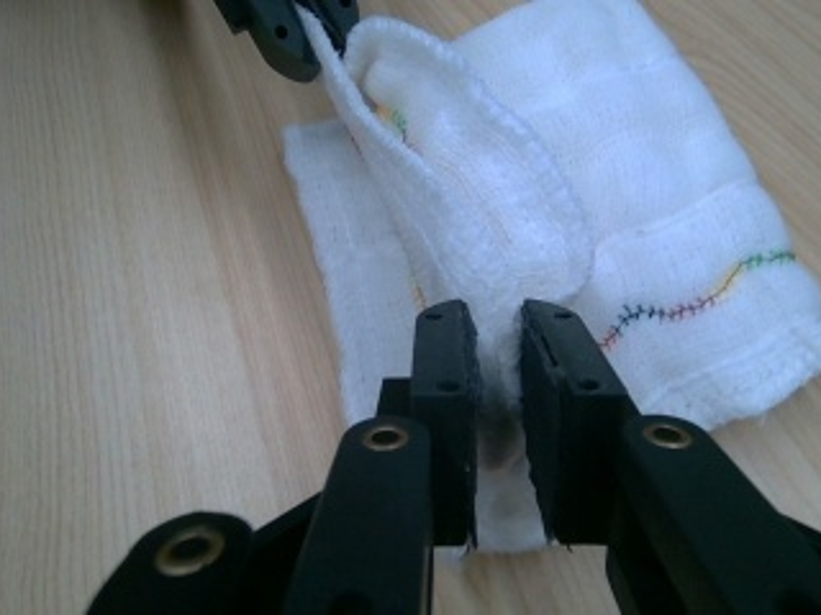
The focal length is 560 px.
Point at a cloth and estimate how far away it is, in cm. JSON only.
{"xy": [527, 170], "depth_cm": 11.3}
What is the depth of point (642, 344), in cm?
12.9
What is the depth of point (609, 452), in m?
0.072
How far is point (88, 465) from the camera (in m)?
0.137
